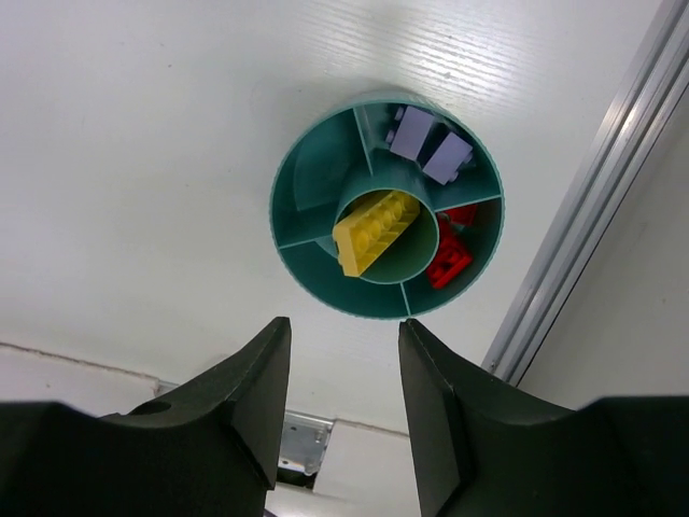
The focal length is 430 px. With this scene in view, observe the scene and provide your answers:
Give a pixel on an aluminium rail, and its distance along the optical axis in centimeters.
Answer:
(603, 215), 38.7 centimeters

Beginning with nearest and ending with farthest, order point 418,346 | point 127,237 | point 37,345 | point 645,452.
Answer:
1. point 645,452
2. point 418,346
3. point 127,237
4. point 37,345

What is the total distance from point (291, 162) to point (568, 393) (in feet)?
1.09

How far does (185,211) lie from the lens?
376mm

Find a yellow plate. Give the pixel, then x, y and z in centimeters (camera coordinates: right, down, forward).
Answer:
[375,231], at (1.4, -2.0, 25.8)

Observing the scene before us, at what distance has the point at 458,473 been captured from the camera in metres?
0.07

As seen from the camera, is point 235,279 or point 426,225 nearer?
point 426,225

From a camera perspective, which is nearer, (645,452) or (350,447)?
(645,452)

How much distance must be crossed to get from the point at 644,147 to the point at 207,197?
377mm

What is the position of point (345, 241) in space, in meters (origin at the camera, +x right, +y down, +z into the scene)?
(-0.004, -0.012, 0.238)

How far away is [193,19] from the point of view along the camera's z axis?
1.004ft

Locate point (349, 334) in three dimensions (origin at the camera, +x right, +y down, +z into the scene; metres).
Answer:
(-0.003, 0.071, 0.427)

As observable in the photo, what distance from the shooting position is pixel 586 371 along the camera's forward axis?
0.38m

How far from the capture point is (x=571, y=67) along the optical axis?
0.30 m

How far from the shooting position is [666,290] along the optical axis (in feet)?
1.02

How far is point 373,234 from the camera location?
0.26 m

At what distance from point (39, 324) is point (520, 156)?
0.50m

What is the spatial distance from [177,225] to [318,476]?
34.8 centimetres

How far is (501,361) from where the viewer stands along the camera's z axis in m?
0.46
